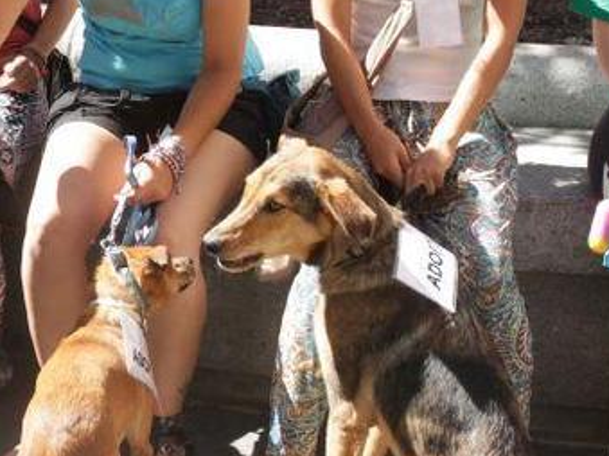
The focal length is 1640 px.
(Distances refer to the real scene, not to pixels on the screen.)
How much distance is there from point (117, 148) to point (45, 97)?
21.8 inches

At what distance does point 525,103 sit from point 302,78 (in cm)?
74

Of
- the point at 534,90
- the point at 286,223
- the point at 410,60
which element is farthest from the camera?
the point at 534,90

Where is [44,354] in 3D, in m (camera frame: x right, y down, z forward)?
(-0.63, 0.31, 3.98)

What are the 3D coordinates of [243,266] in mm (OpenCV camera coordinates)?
(-129, 82, 3486)

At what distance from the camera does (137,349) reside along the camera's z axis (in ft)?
11.7

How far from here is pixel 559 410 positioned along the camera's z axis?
176 inches

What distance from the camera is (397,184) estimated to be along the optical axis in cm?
402

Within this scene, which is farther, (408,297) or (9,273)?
(9,273)

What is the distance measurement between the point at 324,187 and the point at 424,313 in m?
0.36

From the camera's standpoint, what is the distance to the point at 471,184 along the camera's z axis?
4.02m

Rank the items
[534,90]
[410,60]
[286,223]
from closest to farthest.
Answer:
[286,223] → [410,60] → [534,90]

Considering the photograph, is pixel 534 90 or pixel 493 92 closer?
pixel 493 92

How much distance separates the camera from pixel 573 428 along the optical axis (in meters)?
4.49

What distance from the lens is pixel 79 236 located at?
392 centimetres

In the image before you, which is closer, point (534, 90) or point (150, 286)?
point (150, 286)

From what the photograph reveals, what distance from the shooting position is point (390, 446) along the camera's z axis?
3.62m

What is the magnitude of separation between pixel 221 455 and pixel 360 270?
93cm

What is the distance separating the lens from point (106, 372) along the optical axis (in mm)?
3442

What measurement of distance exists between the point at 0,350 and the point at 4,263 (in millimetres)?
298

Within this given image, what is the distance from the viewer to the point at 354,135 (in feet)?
13.6

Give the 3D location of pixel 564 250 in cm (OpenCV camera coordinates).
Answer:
(65, 5, 427)

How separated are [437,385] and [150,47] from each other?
1.23m
